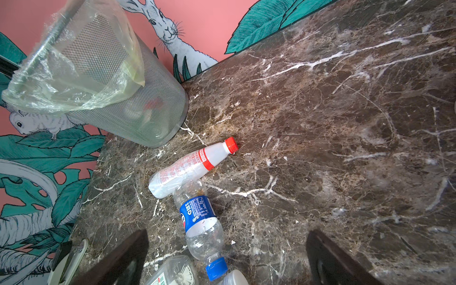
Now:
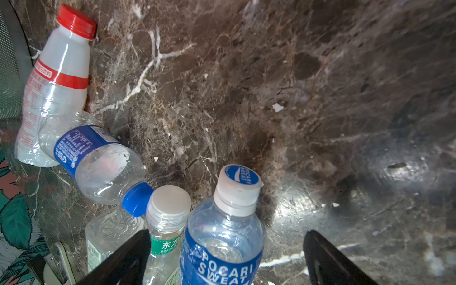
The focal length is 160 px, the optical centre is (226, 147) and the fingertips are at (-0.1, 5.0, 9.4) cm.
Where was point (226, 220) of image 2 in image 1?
out of view
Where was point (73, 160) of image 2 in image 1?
[195, 216]
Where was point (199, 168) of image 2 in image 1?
[265, 272]
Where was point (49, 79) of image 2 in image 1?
[202, 161]
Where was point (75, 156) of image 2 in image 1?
[198, 215]
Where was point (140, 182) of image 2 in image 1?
[216, 252]
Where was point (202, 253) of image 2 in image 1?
out of view
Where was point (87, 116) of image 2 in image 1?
[200, 184]
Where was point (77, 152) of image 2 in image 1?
[199, 213]
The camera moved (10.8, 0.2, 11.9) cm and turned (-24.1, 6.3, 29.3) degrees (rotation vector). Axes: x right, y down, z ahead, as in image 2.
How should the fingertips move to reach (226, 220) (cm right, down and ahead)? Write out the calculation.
Match in image 1: out of view, so can't triangulate
Depth ~ 10.8 cm
Right of the camera ~ 0.0 cm
Down from the camera ~ 4.6 cm
From the fingertips = (right, down, depth) - fingertips = (0.0, 4.6, 10.8) - (-0.1, 5.0, 9.4) = (0.1, -0.4, 1.4) cm
Between the fingers? maybe
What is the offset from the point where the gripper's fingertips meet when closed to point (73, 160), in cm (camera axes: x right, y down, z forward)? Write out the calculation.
Match in image 1: (195, 216)
Lens distortion: small
Without the rotation = (195, 216) rotated by (24.1, -6.3, -29.3) degrees = (200, 158)
Shift in x = 200 - 73 = 127 px
Pixels from centre = 200 - 226 = -26 px
Depth = (focal length * move right - pixels from centre * move ahead) / shift = (160 * 10.8 - (-26) * 11.9) / 127 = (1728 - (-309.4)) / 127 = 2037.4 / 127 = 16.0 cm
Right of the camera = (x - centre x) * depth / focal length = (73 - 226) * 16.0 / 160 = -15.3 cm
Down from the camera = (y - centre y) * depth / focal length = (160 - 147) * 16.0 / 160 = 1.3 cm
From the fingertips = (right, down, depth) - fingertips = (-15.3, 1.3, 16.0) - (-0.1, 5.0, 9.4) = (-15.2, -3.7, 6.6) cm
Between the fingers? no
